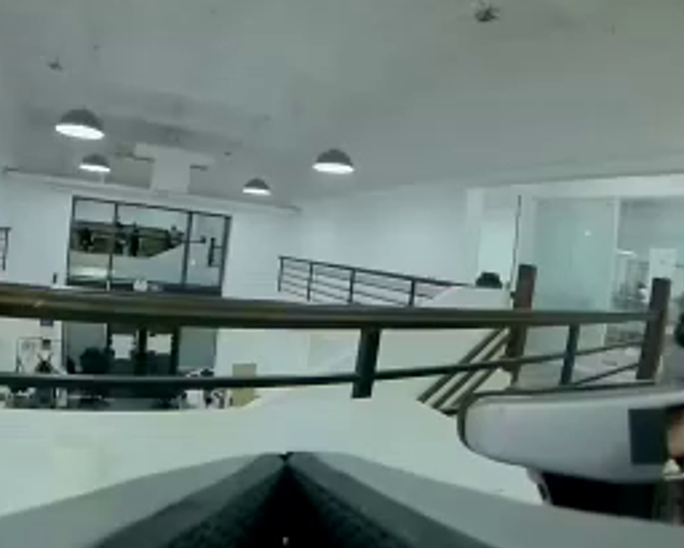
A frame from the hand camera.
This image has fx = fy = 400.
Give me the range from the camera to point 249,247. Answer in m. About 7.3 m
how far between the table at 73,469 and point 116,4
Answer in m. About 4.1 m
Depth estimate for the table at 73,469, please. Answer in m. About 0.5 m
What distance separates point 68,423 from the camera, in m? About 0.7 m
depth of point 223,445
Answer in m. About 0.8 m
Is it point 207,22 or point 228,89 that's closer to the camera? Point 207,22
